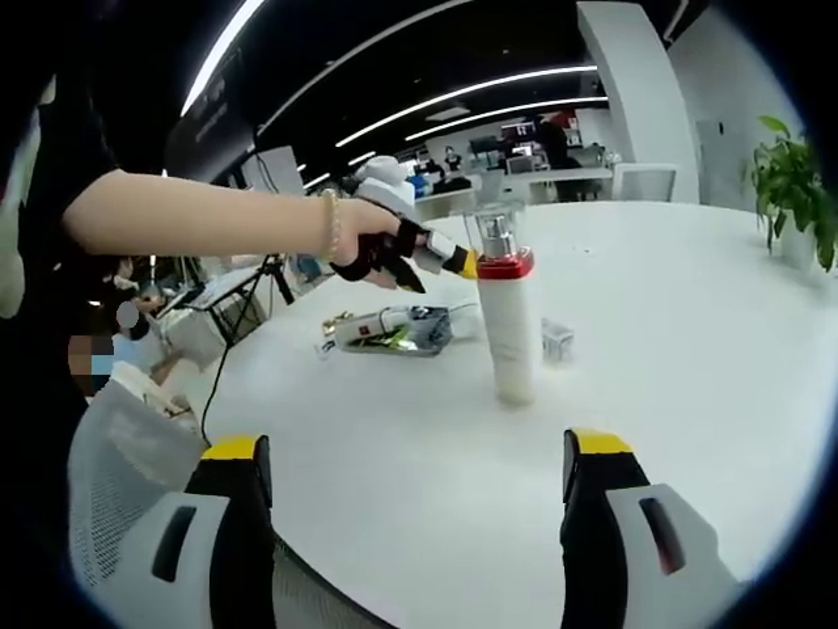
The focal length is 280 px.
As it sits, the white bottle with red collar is 6.3 in tall.
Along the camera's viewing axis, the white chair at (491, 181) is 78.9 in out.
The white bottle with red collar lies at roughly 6.9 in from the camera.
